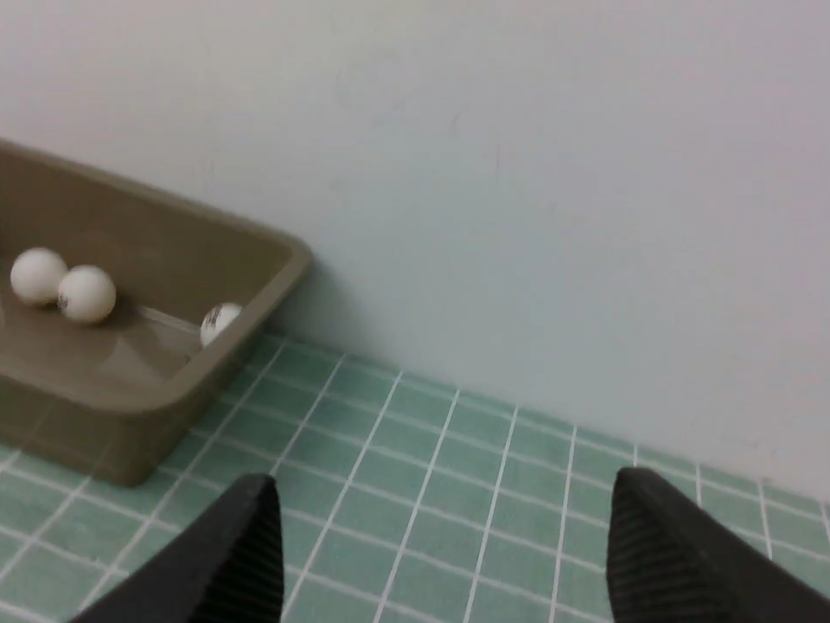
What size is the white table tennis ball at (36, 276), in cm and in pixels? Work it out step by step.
Actual span ~ 4.4 cm
Endpoints: (26, 304), (47, 249)
Span in the image = sqrt((47 - 26)**2 + (304 - 249)**2) = 59 px
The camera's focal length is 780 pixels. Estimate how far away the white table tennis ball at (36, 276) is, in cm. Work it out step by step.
Depth = focal length * actual span / span in the image = 780 * 4.4 / 59 = 58.2 cm
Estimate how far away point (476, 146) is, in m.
0.53
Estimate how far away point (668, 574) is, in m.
0.10
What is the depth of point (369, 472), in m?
0.53
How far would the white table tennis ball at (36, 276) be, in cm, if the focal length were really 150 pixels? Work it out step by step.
Depth = focal length * actual span / span in the image = 150 * 4.4 / 59 = 11.2 cm
